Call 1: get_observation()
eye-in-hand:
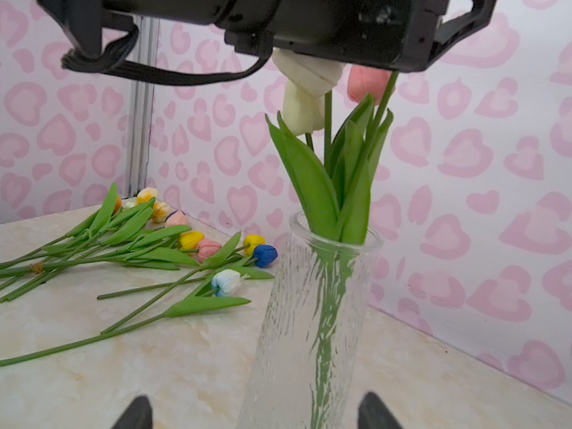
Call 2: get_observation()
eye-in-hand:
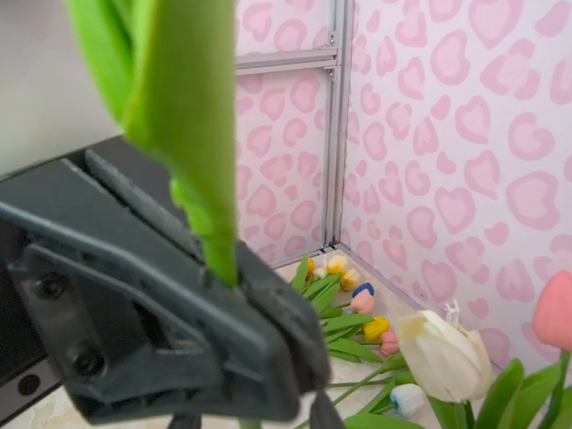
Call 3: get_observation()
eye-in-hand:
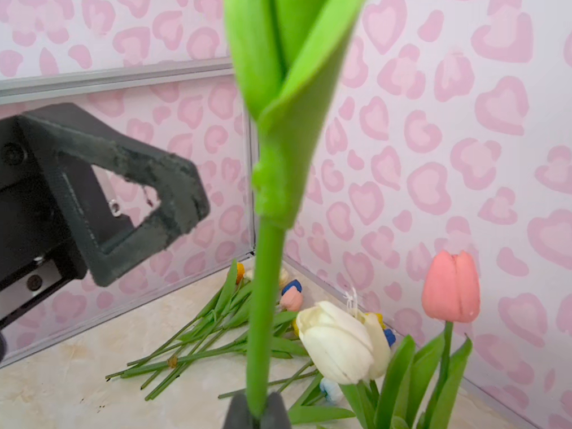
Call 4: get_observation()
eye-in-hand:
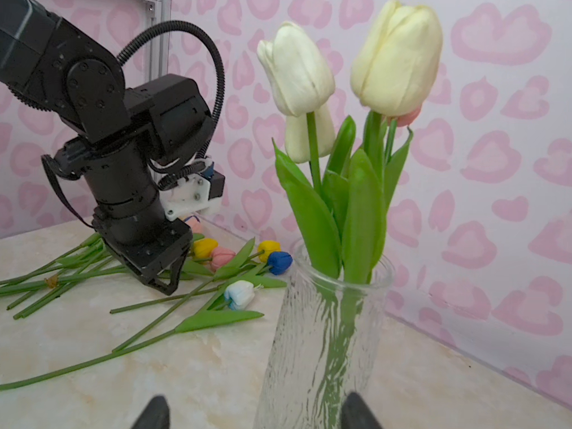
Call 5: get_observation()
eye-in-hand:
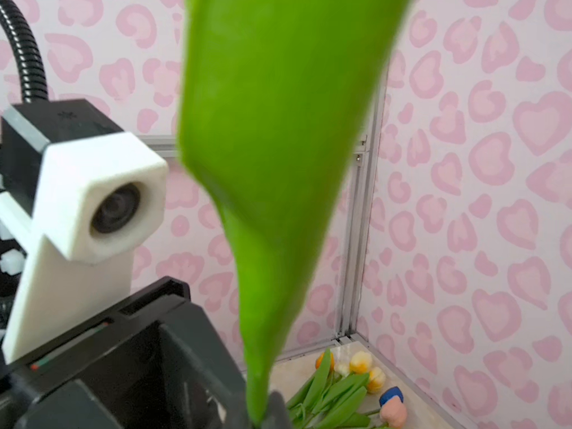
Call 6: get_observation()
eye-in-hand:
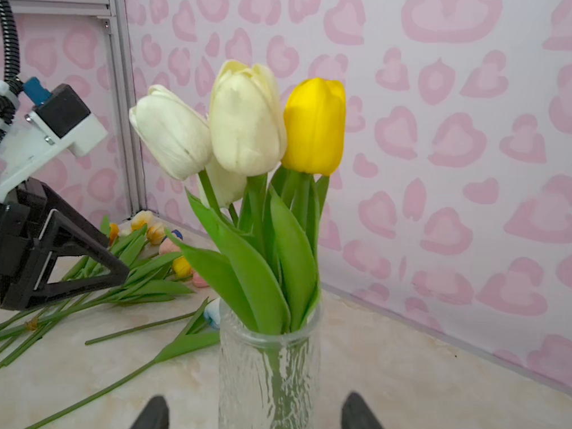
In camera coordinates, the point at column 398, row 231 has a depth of 21.5in.
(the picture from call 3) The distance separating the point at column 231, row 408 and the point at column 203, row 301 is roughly 26.1in.
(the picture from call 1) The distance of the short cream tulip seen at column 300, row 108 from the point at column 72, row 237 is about 18.8in.
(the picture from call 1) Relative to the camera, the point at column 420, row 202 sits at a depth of 22.3in.
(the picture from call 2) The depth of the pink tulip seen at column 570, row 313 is 9.6in.
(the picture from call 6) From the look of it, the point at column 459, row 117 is 18.2in from the camera.
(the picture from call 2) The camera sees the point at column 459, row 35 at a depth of 22.2in.
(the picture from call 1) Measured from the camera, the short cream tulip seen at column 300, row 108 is 10.0in away.
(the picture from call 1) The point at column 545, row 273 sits 19.9in from the camera.
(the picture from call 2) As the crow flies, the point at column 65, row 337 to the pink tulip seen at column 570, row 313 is 10.7in.
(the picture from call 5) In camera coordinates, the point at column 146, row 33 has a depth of 21.5in.
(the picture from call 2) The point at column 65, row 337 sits 3.7in from the camera.
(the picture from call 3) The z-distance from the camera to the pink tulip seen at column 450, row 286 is 10.5in.
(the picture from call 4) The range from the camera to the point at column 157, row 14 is 28.3in.
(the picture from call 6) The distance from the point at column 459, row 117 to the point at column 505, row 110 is 1.8in.
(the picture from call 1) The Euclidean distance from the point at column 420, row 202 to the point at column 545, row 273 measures 6.5in.
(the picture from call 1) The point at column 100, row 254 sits 20.3in from the camera.
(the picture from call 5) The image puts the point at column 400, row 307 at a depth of 30.2in.
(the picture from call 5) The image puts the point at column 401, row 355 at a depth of 30.6in.
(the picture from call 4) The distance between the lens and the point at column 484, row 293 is 21.0in.
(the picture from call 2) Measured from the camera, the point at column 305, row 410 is 20.2in away.
